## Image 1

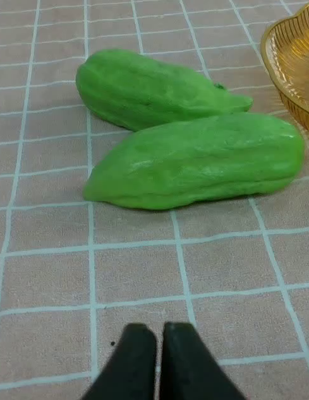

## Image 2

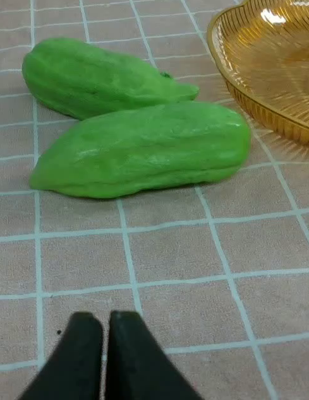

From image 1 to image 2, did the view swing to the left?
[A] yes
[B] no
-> [B]
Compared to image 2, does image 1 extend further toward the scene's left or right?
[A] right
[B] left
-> [B]
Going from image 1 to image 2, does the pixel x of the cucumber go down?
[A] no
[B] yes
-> [B]
